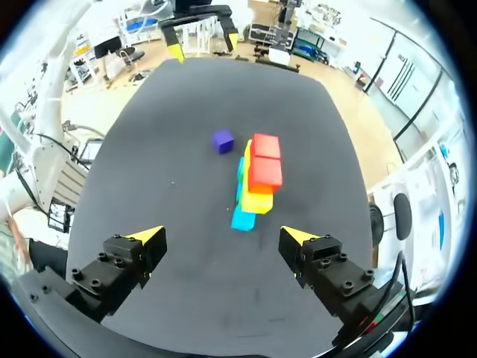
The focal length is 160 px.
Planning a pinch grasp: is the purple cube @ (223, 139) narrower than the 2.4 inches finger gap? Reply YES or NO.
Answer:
YES
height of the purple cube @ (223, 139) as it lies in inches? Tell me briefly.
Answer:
It stands 1.1 inches high.
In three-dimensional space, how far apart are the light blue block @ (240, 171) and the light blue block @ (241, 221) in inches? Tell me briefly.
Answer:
It comes to 3.3 inches.
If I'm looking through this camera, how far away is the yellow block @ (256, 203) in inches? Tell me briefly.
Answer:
6.6 inches.
